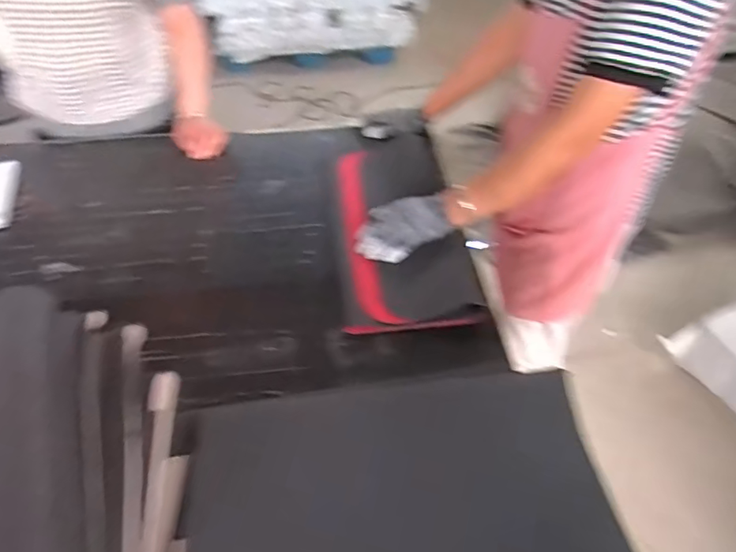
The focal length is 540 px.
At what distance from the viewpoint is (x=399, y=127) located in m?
1.192

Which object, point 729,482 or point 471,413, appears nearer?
point 471,413

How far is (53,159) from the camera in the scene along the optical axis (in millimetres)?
1199

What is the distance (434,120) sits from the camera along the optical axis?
1219 millimetres

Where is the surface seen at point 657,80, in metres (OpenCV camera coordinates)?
(0.419, -0.284, 0.783)

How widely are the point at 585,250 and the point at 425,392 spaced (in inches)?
21.58

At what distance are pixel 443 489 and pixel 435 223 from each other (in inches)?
17.66

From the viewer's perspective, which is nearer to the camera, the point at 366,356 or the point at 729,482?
the point at 366,356

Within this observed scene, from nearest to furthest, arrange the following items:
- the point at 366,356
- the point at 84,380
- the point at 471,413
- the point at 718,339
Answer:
the point at 84,380, the point at 471,413, the point at 366,356, the point at 718,339

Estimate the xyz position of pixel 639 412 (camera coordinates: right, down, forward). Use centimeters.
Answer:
(82.1, 41.2, 163.7)

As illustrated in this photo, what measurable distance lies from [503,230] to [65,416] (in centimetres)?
88.6

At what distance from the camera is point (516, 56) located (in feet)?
3.485

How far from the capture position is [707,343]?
1.832 metres

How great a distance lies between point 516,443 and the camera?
2.088 ft

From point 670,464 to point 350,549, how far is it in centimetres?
121.3

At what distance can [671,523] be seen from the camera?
1.437m

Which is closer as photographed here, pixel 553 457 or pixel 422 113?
pixel 553 457

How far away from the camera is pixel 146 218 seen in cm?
103.8

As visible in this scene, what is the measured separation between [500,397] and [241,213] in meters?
0.585

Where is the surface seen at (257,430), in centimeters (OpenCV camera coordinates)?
(-14.5, 20.3, 71.1)

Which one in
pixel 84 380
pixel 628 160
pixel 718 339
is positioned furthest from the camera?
pixel 718 339

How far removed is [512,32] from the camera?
3.470 ft

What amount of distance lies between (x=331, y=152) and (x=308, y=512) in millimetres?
754
